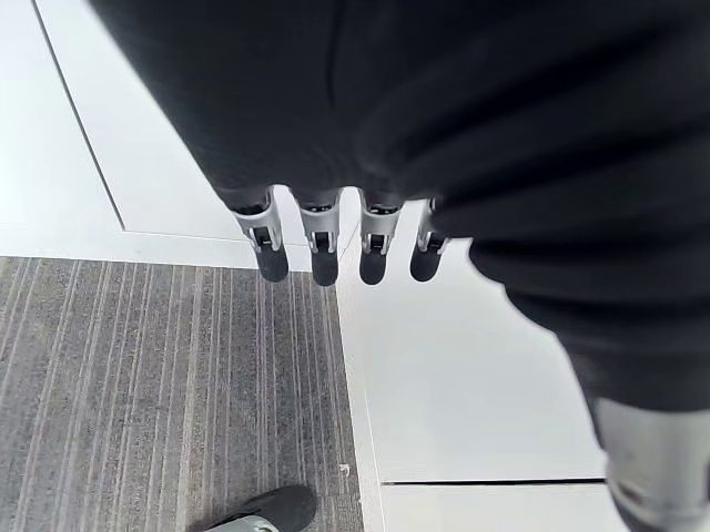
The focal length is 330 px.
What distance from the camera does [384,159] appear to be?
0.074 m

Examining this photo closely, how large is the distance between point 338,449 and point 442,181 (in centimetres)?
58.6

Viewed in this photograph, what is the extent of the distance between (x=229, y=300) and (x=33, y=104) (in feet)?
1.229

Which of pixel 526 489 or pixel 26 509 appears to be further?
pixel 26 509

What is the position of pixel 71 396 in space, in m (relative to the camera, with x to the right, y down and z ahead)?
(-0.432, 0.180, 0.496)

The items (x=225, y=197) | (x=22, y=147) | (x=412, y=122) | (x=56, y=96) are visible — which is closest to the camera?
(x=412, y=122)

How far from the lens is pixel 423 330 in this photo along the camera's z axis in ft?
1.286

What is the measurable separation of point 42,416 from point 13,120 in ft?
1.301

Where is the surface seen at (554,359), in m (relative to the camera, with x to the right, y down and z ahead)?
(0.127, 0.057, 0.225)

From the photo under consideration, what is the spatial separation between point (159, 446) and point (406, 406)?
37.5 cm

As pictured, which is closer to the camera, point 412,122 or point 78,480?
point 412,122

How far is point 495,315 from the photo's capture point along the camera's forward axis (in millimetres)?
278

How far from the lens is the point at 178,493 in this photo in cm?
48.1

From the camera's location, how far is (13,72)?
0.306 meters

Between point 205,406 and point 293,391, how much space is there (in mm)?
139

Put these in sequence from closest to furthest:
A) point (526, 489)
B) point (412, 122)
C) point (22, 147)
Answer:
point (412, 122), point (526, 489), point (22, 147)

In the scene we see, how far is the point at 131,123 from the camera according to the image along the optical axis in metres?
0.380

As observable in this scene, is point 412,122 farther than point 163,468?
No

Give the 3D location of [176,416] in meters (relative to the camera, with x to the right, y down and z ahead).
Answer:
(-0.289, 0.219, 0.523)

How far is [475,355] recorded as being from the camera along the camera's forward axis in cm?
30.1

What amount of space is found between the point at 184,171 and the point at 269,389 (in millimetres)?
367

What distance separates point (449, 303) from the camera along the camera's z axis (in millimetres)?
341

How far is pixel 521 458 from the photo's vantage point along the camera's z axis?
0.824ft
